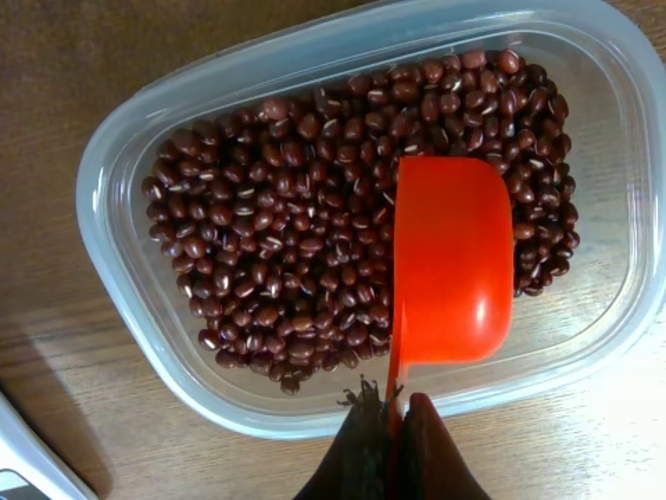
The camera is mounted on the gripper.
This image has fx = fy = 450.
Q1. What's the camera depth reading for the white scale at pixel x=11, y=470, in centimeters? Just the number.
A1. 23.0

Q2. Sideways move to line up with the white scale, please. Use centimeters.
A2. left 20.1

Q3. How much do I need to move up or down, in my own frame, to center the gripper on the white scale, in centimeters?
A3. down 12.8

